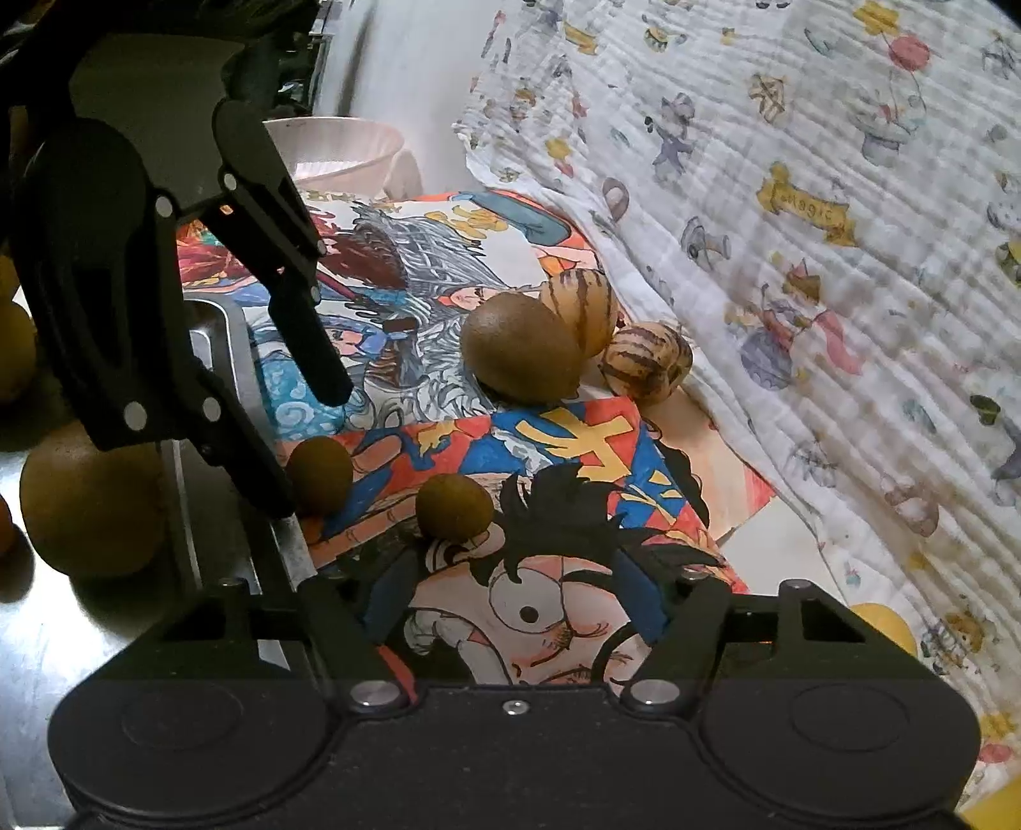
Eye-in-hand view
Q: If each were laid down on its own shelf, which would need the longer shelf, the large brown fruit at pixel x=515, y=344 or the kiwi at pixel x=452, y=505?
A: the large brown fruit
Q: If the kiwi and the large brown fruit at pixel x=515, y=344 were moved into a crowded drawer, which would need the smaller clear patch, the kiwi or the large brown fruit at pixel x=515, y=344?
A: the kiwi
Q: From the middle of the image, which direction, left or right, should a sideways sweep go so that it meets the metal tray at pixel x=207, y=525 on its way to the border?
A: left
